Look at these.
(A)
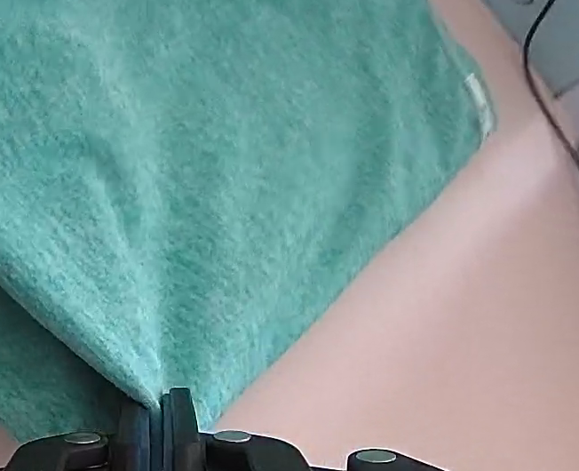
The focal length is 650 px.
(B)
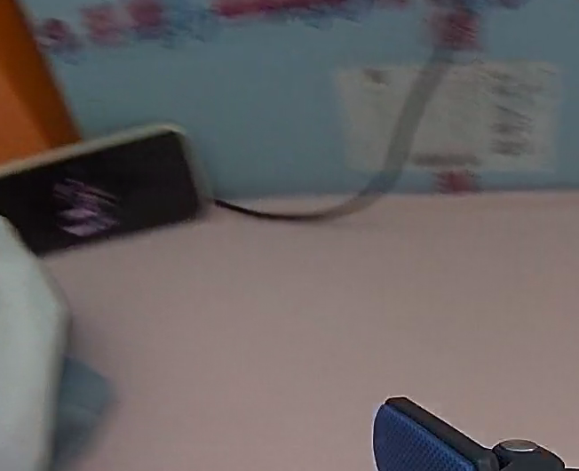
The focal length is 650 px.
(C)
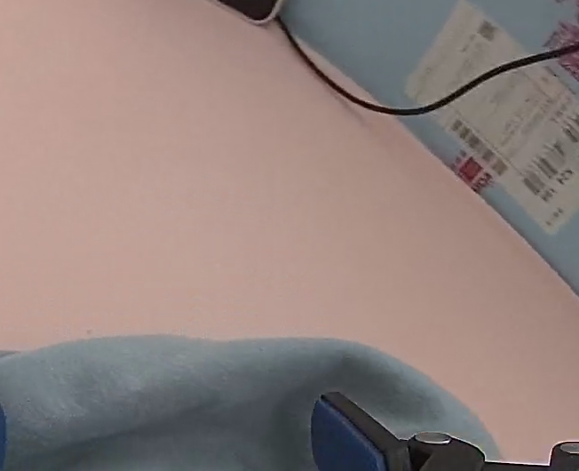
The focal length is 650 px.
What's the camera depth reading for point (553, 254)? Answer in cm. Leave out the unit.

38.6

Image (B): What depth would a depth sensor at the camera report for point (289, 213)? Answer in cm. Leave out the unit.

42.7

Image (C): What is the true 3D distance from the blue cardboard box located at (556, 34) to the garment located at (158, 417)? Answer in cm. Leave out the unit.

28.7

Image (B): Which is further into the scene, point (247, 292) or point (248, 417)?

point (247, 292)

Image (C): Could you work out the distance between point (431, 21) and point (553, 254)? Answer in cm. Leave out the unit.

15.7

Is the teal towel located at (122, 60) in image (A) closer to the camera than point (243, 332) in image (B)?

yes

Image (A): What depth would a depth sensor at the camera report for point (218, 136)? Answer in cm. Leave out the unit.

24.1

